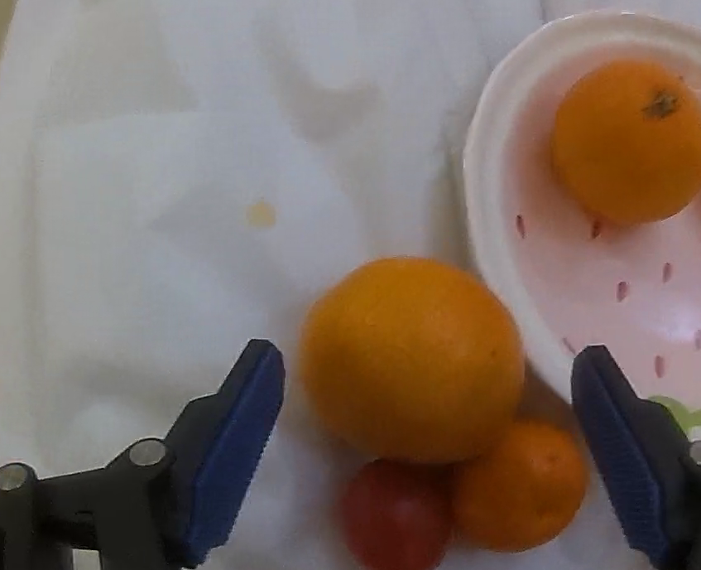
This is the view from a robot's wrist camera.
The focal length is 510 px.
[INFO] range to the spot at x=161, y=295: 15.6 cm
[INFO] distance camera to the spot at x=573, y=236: 18.1 cm
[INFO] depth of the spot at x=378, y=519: 13.4 cm
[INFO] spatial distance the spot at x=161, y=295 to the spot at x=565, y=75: 17.4 cm
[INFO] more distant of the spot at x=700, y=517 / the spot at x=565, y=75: the spot at x=565, y=75
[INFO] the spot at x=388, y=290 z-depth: 12.4 cm
